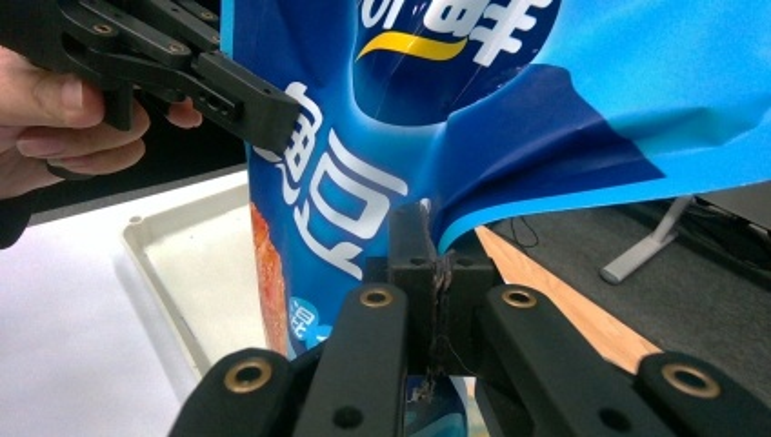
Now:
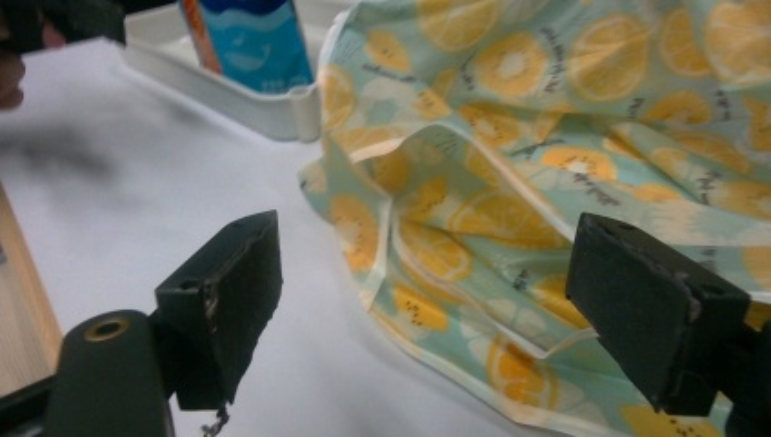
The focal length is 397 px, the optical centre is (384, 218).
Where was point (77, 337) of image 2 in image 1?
on the gripper
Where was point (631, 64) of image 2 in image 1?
out of view
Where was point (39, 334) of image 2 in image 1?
out of view
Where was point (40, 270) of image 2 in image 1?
out of view
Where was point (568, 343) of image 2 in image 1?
out of view
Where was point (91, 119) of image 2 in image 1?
[80, 356]
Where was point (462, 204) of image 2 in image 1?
out of view
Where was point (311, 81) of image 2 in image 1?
hidden
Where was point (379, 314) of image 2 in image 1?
out of view
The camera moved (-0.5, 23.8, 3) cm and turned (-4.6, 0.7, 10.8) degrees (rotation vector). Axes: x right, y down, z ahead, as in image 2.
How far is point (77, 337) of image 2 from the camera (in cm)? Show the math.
In image 1: it moves with the camera, so can't triangulate
Estimated depth ≈ 6.1 cm
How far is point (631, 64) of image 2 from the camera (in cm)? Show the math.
In image 1: out of view, so can't triangulate
Estimated depth ≈ 24.7 cm
